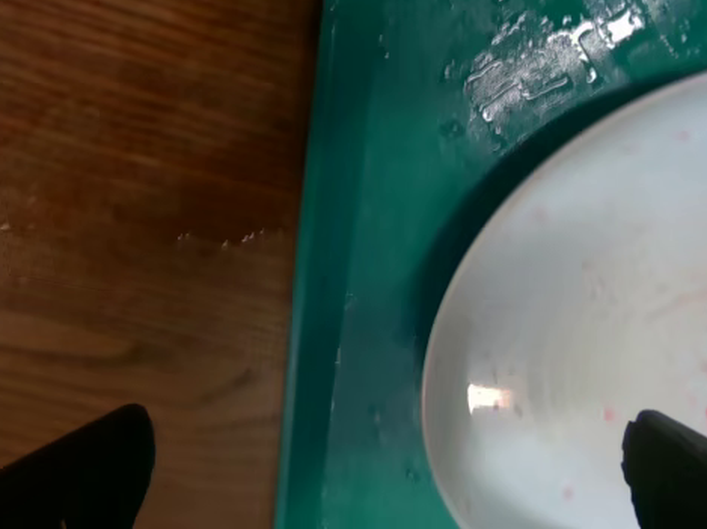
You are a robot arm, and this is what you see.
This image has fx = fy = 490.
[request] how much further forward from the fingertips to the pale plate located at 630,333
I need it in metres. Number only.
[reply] 0.058
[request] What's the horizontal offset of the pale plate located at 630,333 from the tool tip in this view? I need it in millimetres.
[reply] right 76
